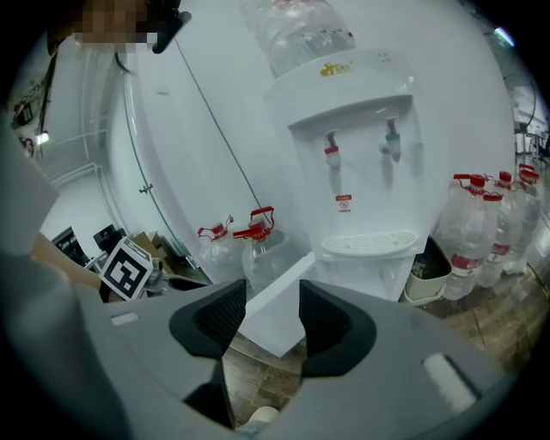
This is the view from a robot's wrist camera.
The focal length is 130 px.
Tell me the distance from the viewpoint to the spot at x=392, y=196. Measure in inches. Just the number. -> 8.6
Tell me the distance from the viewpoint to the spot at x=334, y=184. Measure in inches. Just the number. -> 10.4
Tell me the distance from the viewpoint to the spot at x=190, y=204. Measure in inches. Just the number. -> 24.8
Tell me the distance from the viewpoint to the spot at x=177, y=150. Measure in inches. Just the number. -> 22.7
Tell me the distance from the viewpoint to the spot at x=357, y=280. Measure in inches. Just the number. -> 20.5
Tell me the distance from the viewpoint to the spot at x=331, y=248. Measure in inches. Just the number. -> 11.7
